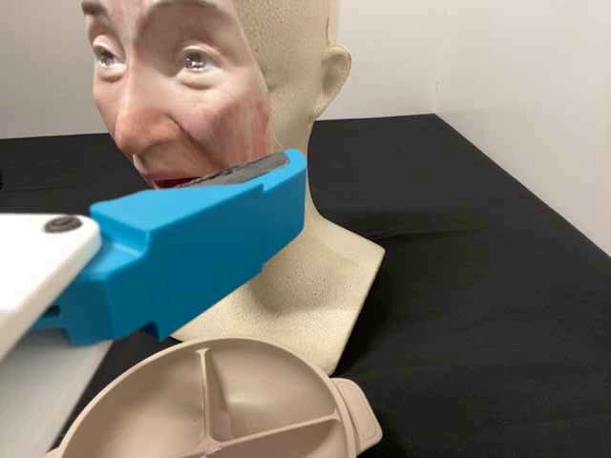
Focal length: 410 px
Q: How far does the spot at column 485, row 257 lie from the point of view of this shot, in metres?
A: Around 0.469 m.
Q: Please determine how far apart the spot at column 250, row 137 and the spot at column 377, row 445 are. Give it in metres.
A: Around 0.229 m.
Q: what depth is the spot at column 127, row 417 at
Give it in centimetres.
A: Around 29.1 cm.
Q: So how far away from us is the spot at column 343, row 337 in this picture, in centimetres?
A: Around 33.5 cm.
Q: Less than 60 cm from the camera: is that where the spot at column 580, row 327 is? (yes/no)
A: Yes.
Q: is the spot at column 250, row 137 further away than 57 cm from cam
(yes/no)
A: No.
